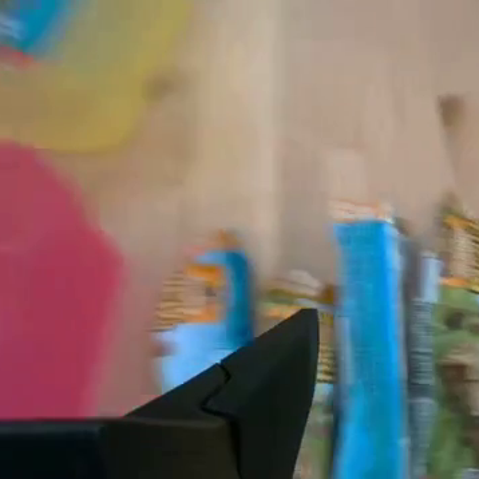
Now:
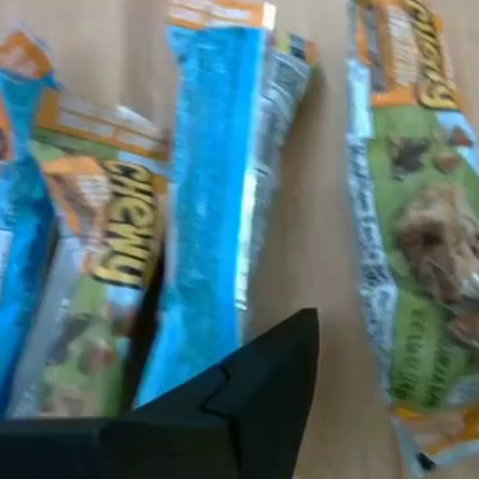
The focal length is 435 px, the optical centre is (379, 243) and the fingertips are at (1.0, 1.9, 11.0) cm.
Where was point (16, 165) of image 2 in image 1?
[231, 309]
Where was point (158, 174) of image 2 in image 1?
[325, 311]
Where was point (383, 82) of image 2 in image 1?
[446, 271]
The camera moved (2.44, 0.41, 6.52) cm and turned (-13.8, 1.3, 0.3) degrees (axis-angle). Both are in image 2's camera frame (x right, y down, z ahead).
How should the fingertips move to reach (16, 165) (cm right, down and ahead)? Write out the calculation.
Same point in image 1: (231, 309)
Lens distortion: small
Without the rotation = (231, 309) rotated by (13.8, -1.3, -0.3) degrees = (221, 205)
Parallax in x = 221 − 16 = 205 px
Pixels from centre = 221 − 379 = -158 px
Depth = (focal length × move right − pixels from centre × move ahead) / parallax = (435 × 2.44 − (-158) × 6.52) / 205 = (1061.4 − (-1030.16)) / 205 = 2091.56 / 205 = 10.2 cm
Right of the camera = (x − centre x) × depth / focal length = (16 − 379) × 10.2 / 435 = -8.5 cm
Down from the camera = (y − centre y) × depth / focal length = (165 − 243) × 10.2 / 435 = -1.8 cm
From the fingertips = (right, down, depth) − fingertips = (-8.5, -1.8, 10.2) − (1.0, 1.9, 11.0) = (-9.5, -3.7, -0.8) cm
Between the fingers? no
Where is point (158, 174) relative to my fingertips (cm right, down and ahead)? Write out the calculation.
Same point in image 1: (325, 311)
Lens distortion: small
Without the rotation = (325, 311) rotated by (13.8, -1.3, -0.3) degrees = (315, 206)
Parallax in x = 315 − 158 = 157 px
Pixels from centre = 315 − 379 = -64 px
Depth = (focal length × move right − pixels from centre × move ahead) / parallax = (435 × 2.44 − (-64) × 6.52) / 157 = (1061.4 − (-417.28)) / 157 = 1478.68 / 157 = 9.4 cm
Right of the camera = (x − centre x) × depth / focal length = (158 − 379) × 9.4 / 435 = -4.8 cm
Down from the camera = (y − centre y) × depth / focal length = (174 − 243) × 9.4 / 435 = -1.5 cm
From the fingertips = (right, down, depth) − fingertips = (-4.8, -1.5, 9.4) − (1.0, 1.9, 11.0) = (-5.8, -3.4, -1.6) cm
Between the fingers? no
